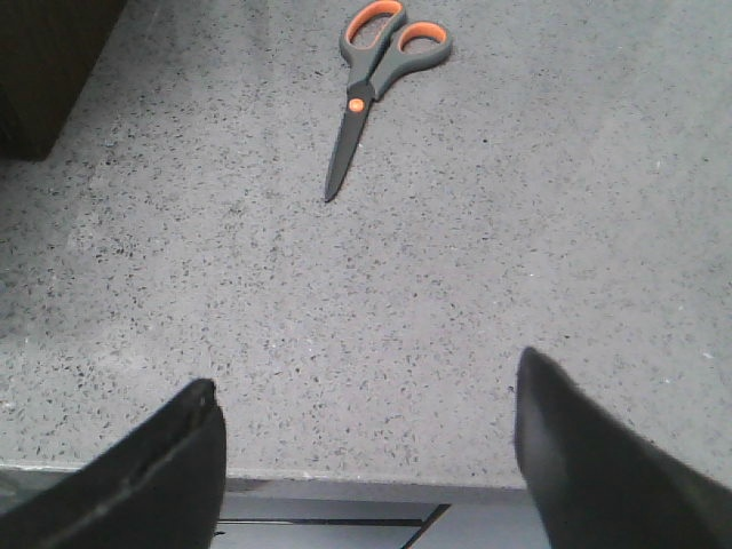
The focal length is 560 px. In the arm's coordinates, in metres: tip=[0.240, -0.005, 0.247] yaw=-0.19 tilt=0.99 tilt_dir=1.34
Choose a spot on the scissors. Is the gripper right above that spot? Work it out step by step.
Scissors: pixel (380, 63)
Spot straight below the gripper: (357, 545)
Offset right in the picture ~ 0.018 m
Offset up in the picture ~ 0.301 m
Picture right, in the arm's axes = (cos(yaw), sin(yaw)) = (cos(-0.19), sin(-0.19)) = (0.982, -0.189)
Picture up, in the arm's axes = (-sin(yaw), cos(yaw)) = (0.189, 0.982)
Move = offset right * picture right + offset up * picture up = 0.018 * (0.982, -0.189) + 0.301 * (0.189, 0.982) = (0.075, 0.292) m
Target = tip + move = (0.240, -0.005) + (0.075, 0.292) = (0.315, 0.287) m
Distance to move = sqrt(0.075**2 + 0.292**2) = 0.301 m
Lined up (within 0.02 m)? 0.301 >= 0.02, so no
